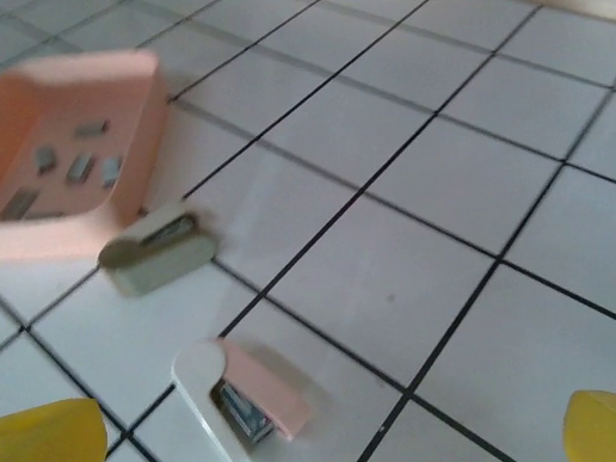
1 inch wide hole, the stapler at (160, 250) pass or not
no
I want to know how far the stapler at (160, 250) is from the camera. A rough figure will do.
Measured from the camera, the stapler at (160, 250) is 27 centimetres away.
